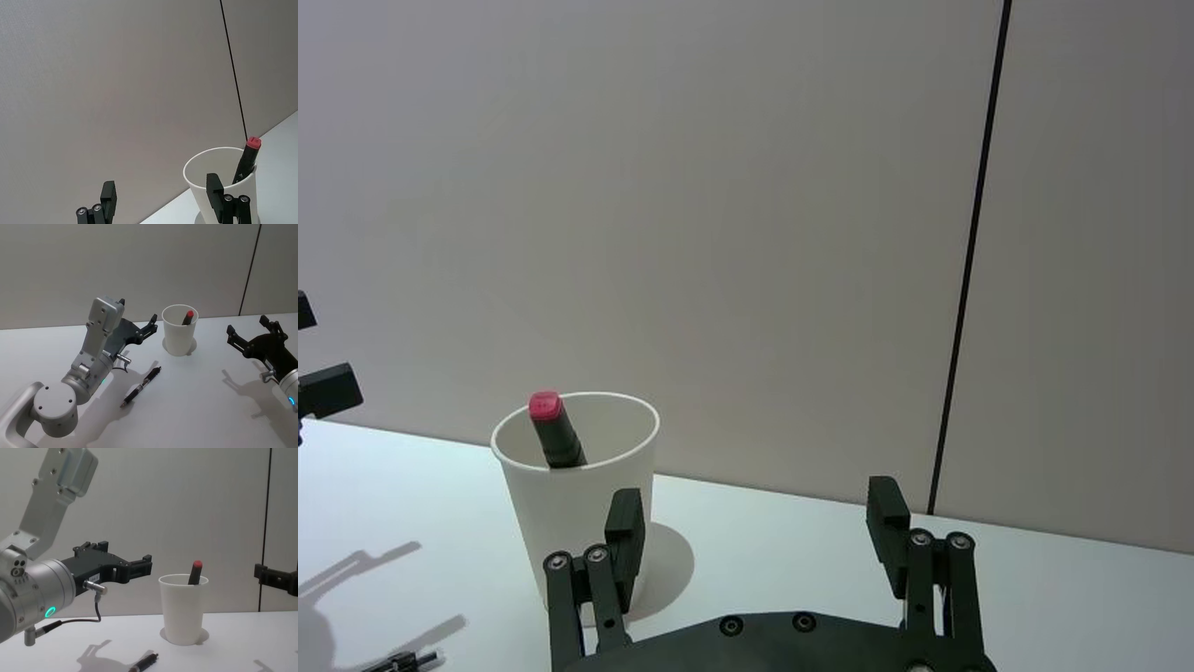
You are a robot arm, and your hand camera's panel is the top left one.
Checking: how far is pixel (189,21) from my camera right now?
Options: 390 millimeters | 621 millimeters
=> 390 millimeters
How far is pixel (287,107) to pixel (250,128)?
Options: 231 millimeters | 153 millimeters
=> 153 millimeters
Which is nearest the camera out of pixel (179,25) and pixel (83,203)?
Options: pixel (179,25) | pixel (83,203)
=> pixel (83,203)
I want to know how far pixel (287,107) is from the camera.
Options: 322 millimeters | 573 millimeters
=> 573 millimeters
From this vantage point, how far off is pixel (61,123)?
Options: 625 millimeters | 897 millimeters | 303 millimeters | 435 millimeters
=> 303 millimeters
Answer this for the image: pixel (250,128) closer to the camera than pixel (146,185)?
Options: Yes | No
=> No
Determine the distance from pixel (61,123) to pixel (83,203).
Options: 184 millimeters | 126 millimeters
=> 126 millimeters
